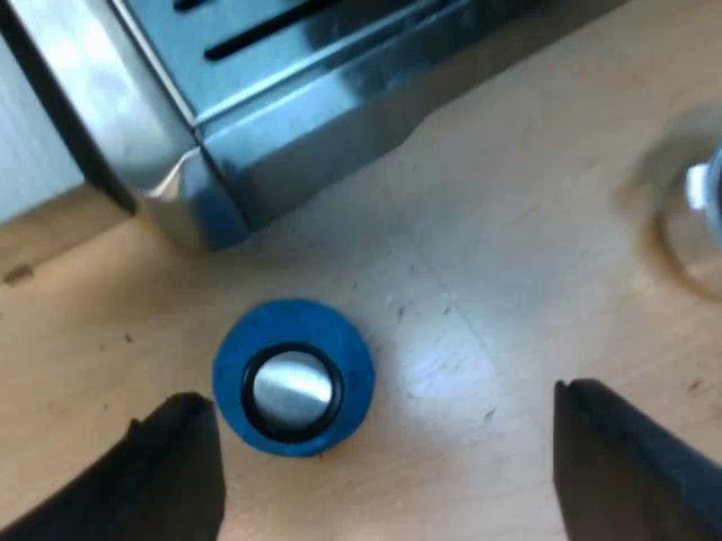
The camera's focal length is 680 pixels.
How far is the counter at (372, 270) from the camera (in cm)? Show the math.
Actual span: about 22.0 cm
Endpoints: (36, 270), (648, 270)
Span in the image = 648 - 36 = 612 px
Distance from the camera = focal length * actual span / span in the image = 680 * 22.0 / 612 = 24.4 cm
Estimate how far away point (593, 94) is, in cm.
27.2
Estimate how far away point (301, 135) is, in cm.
19.8
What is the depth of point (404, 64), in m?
0.206
